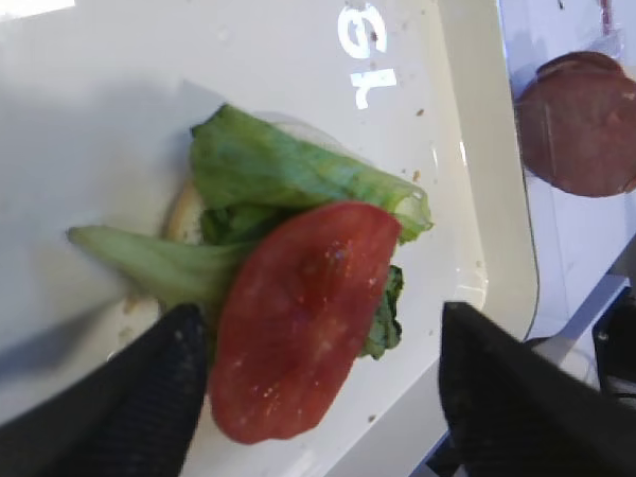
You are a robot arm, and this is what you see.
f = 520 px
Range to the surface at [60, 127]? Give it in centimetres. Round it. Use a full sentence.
Relative to the camera, the surface at [60, 127] sits at a depth of 13 cm.
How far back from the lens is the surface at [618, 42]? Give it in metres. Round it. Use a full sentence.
Seen from the camera, the surface at [618, 42] lies at a depth of 0.37 m.
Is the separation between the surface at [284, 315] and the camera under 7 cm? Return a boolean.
False
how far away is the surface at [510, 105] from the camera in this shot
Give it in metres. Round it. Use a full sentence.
The surface at [510, 105] lies at roughly 0.23 m from the camera.
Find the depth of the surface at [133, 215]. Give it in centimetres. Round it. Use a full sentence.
In camera coordinates, the surface at [133, 215] has a depth of 15 cm.
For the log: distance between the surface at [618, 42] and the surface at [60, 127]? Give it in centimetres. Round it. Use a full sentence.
Taking depth into account, the surface at [618, 42] and the surface at [60, 127] are 39 cm apart.
